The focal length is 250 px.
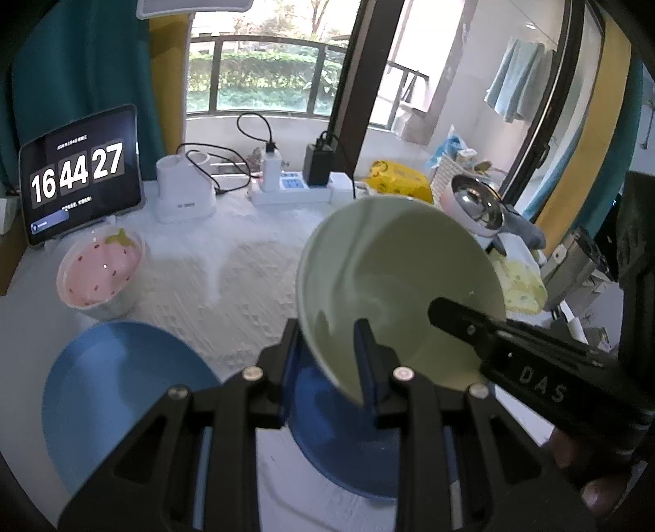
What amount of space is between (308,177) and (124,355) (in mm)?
363

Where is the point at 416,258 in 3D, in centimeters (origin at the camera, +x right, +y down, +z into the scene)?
(6.0, -0.4, 15.8)

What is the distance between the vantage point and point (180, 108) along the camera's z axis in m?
0.296

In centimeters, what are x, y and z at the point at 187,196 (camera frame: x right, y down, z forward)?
(-21.5, -10.6, 34.0)

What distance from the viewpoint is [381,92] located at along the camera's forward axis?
177.7 cm

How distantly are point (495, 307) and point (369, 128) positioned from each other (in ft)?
7.087

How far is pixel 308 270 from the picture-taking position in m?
0.119

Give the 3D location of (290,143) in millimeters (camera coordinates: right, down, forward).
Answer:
(-260, -901, 1708)

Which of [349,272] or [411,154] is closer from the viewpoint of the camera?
[349,272]

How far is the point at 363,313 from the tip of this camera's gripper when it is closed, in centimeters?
4.0

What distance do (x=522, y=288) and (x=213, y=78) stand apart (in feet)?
6.502

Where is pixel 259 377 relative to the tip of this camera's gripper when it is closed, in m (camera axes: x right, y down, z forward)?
(-0.022, 0.003, -0.055)

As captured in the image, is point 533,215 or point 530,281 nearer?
point 530,281

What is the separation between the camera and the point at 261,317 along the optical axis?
25.4cm

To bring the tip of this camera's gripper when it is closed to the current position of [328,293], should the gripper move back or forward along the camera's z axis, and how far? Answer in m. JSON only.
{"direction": "forward", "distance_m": 0.023}

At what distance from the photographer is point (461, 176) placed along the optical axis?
14.34 inches

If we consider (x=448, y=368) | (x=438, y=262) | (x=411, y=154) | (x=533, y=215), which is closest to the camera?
(x=448, y=368)

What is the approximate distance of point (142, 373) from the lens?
0.543 feet

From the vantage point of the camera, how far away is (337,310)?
157 millimetres

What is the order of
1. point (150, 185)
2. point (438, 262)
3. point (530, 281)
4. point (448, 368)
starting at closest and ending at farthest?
1. point (448, 368)
2. point (438, 262)
3. point (530, 281)
4. point (150, 185)

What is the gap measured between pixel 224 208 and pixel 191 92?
167.3cm

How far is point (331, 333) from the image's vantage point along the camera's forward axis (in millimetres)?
148

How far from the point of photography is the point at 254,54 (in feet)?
4.081

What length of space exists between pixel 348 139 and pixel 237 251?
374mm

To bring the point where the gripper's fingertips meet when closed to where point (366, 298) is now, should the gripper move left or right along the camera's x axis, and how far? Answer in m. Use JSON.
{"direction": "right", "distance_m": 0.028}

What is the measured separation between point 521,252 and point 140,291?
546mm

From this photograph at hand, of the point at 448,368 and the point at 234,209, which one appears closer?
the point at 448,368
